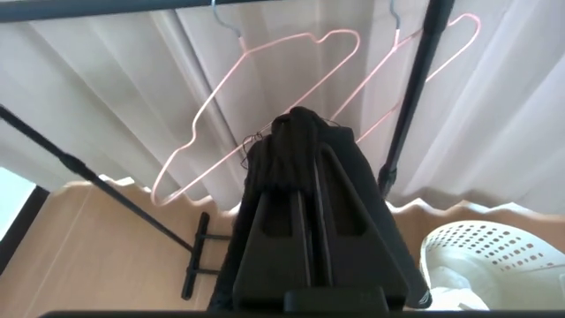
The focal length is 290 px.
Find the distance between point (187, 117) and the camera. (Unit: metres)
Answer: Looks like 0.908 m.
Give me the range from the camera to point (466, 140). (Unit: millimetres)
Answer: Around 886 mm.
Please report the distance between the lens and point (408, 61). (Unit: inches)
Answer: Roughly 27.1 in.
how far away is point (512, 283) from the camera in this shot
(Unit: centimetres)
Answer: 103.0 cm or so.
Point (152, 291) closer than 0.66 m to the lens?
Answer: No.
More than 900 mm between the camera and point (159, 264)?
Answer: Yes.
